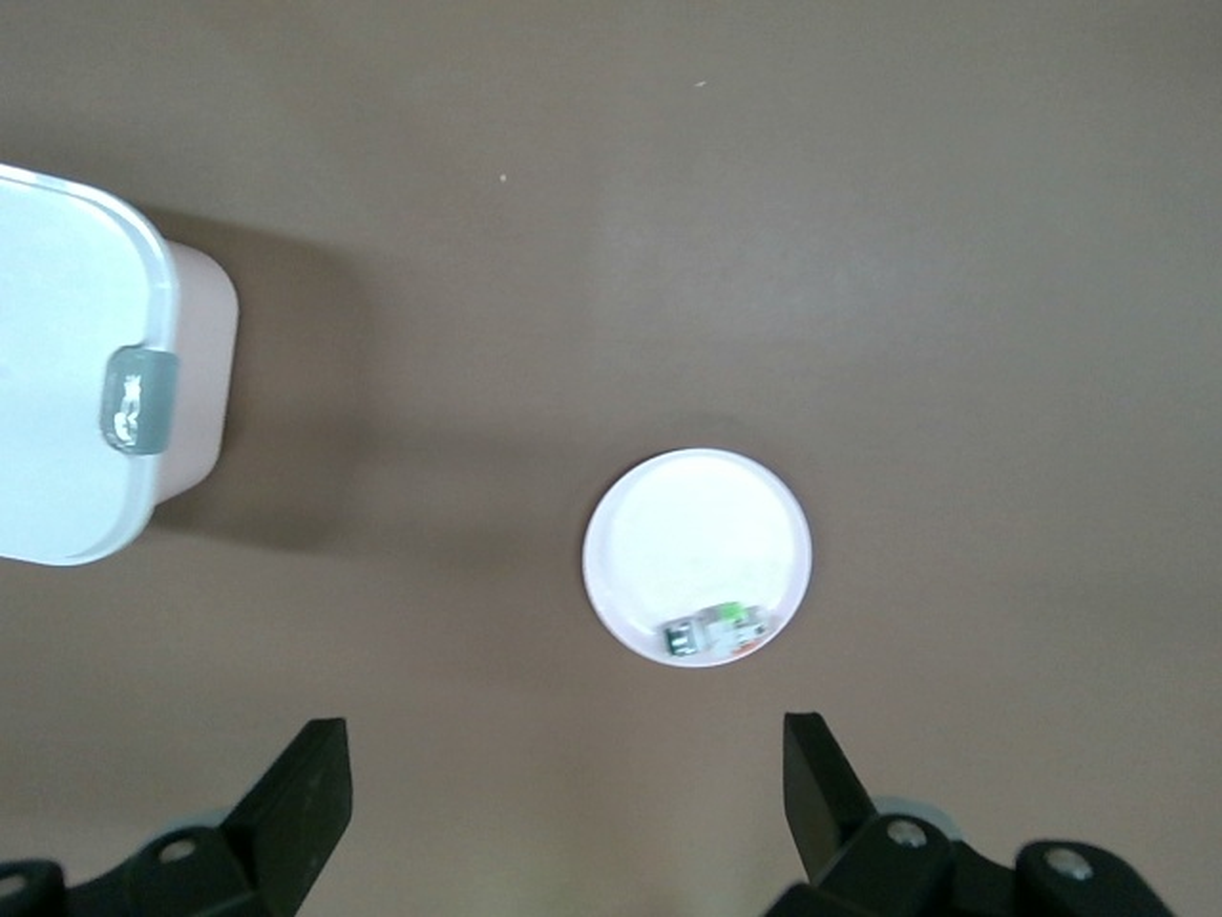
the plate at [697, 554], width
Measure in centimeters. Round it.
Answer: 19
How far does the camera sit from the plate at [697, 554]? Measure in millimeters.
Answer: 620
